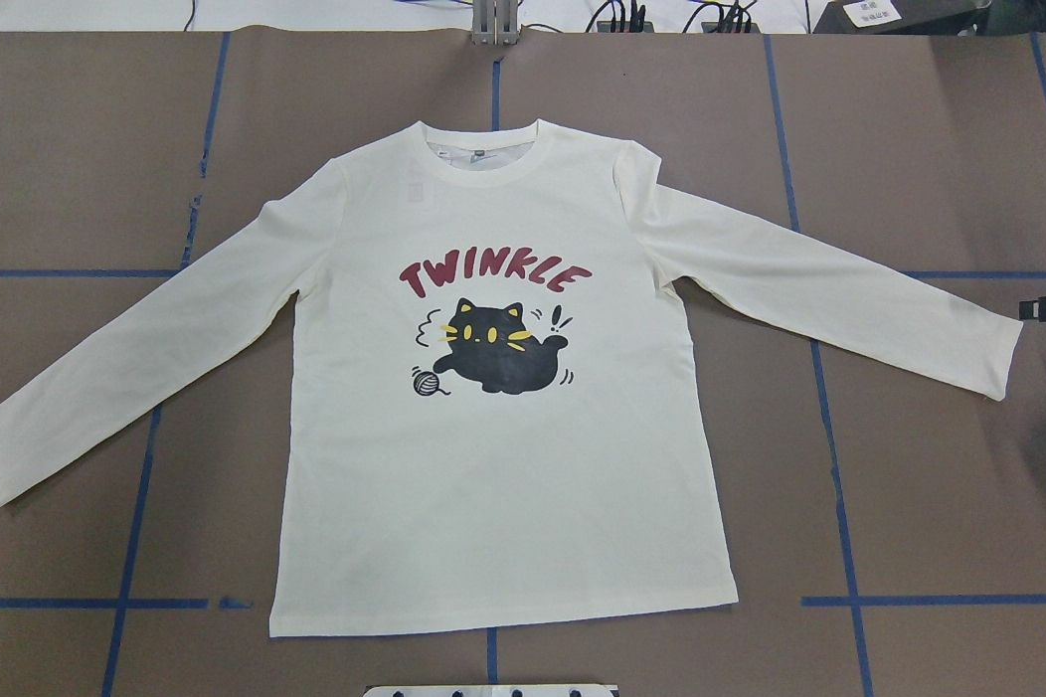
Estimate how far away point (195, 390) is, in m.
0.84
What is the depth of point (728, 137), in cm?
98.1
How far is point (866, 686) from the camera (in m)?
0.73
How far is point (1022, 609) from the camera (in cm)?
76.3
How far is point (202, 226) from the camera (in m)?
0.93
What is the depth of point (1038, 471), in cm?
82.0
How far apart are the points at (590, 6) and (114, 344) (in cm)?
92.2
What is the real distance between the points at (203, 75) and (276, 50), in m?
0.11
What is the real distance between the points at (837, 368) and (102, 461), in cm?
88.5
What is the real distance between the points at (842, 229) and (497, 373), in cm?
50.5
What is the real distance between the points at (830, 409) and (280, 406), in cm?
66.1
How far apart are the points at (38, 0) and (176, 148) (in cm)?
52.7
